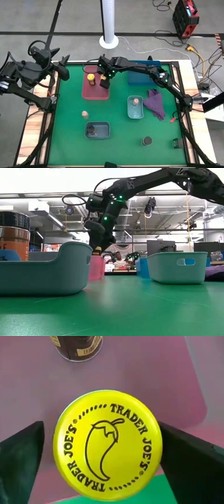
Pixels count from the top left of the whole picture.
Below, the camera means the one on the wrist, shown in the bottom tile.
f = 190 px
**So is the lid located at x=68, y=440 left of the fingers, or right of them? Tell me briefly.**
left

